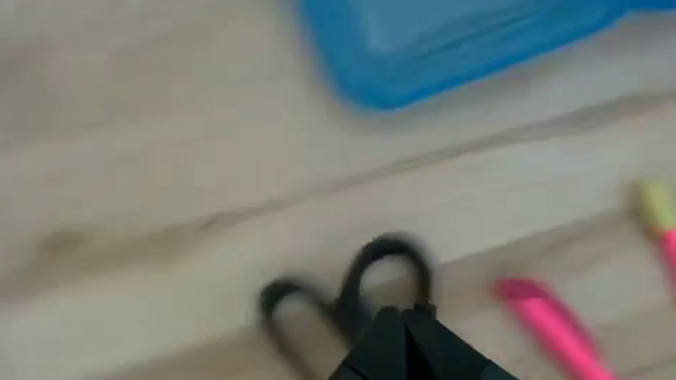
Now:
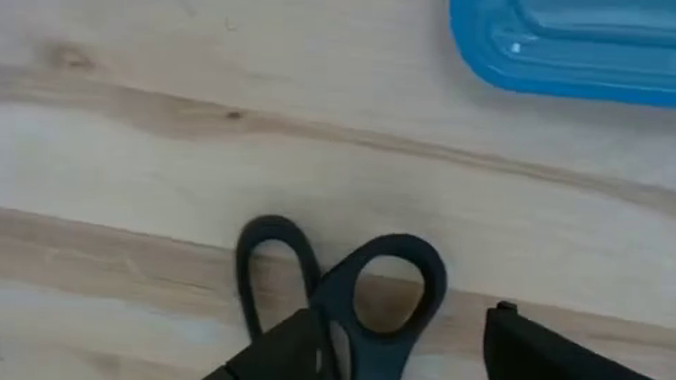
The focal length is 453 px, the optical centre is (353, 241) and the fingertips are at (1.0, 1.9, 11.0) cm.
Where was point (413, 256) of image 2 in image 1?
[396, 250]
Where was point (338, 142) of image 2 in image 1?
[298, 202]
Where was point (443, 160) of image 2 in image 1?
[384, 176]
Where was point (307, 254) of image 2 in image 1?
[316, 291]
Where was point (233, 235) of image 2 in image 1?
[252, 311]
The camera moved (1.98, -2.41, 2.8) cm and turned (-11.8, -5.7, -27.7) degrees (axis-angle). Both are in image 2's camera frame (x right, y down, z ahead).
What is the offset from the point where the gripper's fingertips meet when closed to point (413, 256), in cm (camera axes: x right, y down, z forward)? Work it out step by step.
Match in image 1: (396, 250)
Lens distortion: small
With the camera's turn undone = (396, 250) rotated by (11.8, 5.7, 27.7) degrees = (454, 189)
Parallax in y = 189 − 256 = -67 px
Pixels from centre = 189 − 241 = -52 px
Depth = (focal length × move down − pixels from centre × move ahead) / parallax = (453 × (-2.41) − (-52) × 2.8) / (-67) = (-1091.73 − (-145.6)) / (-67) = -946.13 / (-67) = 14.1 cm
Right of the camera = (x − centre x) × depth / focal length = (413 − 353) × 14.1 / 453 = 1.9 cm
Down from the camera = (y − centre y) × depth / focal length = (256 − 241) × 14.1 / 453 = 0.5 cm
Offset = (right, down, depth) − fingertips = (1.9, 0.5, 14.1) − (1.0, 1.9, 11.0) = (0.9, -1.4, 3.1) cm
Between the fingers? no
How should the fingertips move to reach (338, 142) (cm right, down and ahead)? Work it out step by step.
Match in image 1: (298, 202)
Lens distortion: small
With the camera's turn undone = (298, 202) rotated by (11.8, 5.7, 27.7) degrees = (388, 98)
Parallax in x = 388 − 338 = 50 px
Pixels from centre = 388 − 353 = 35 px
Depth = (focal length × move right − pixels from centre × move ahead) / parallax = (453 × 1.98 − 35 × 2.8) / 50 = (896.94 − 98) / 50 = 798.94 / 50 = 16.0 cm
Right of the camera = (x − centre x) × depth / focal length = (338 − 353) × 16.0 / 453 = -0.5 cm
Down from the camera = (y − centre y) × depth / focal length = (142 − 241) × 16.0 / 453 = -3.5 cm
Offset = (right, down, depth) − fingertips = (-0.5, -3.5, 16.0) − (1.0, 1.9, 11.0) = (-1.5, -5.4, 5.0) cm
Between the fingers? no
